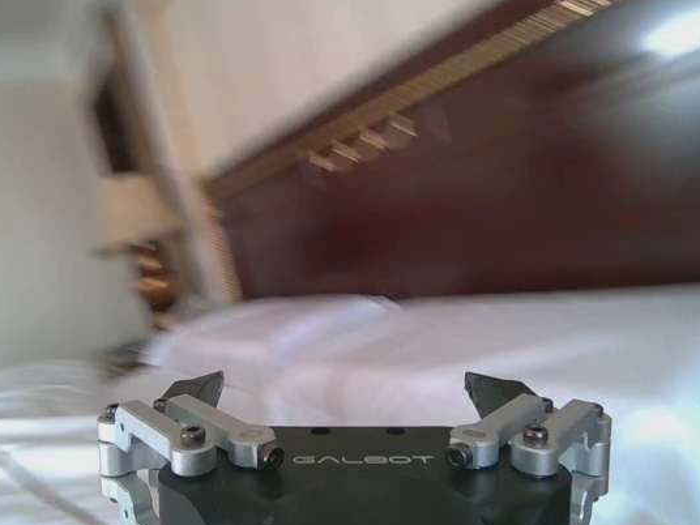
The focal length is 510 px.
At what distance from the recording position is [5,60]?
328.8cm

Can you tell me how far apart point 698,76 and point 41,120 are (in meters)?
3.796

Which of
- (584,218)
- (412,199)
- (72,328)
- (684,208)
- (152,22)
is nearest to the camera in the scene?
(684,208)

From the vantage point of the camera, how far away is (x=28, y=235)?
3.331 meters

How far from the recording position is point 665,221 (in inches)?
36.89

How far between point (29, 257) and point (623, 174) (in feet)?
11.691

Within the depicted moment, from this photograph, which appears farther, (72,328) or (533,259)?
(72,328)

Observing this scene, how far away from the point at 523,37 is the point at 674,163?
0.379 meters

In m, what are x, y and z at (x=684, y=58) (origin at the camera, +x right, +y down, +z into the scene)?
(0.541, -0.332, 0.857)

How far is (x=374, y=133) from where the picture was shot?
1.414m

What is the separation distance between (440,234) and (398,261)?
0.176 metres

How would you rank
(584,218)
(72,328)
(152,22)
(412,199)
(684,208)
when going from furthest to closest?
1. (72,328)
2. (152,22)
3. (412,199)
4. (584,218)
5. (684,208)

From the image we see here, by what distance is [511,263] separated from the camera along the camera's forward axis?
3.923 feet

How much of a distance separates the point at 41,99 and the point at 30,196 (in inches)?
26.91

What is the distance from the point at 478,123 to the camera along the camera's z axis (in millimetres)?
1170

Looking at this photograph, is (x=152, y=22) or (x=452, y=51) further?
(x=152, y=22)

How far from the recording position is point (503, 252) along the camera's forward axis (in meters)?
1.207

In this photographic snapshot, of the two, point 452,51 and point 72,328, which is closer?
point 452,51

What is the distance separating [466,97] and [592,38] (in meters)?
0.286

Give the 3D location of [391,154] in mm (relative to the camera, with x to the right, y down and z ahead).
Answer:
(108, -290, 1388)

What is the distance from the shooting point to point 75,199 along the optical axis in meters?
3.538

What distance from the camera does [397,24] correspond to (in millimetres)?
1321

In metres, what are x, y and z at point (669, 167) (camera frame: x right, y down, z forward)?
(0.550, -0.164, 0.911)
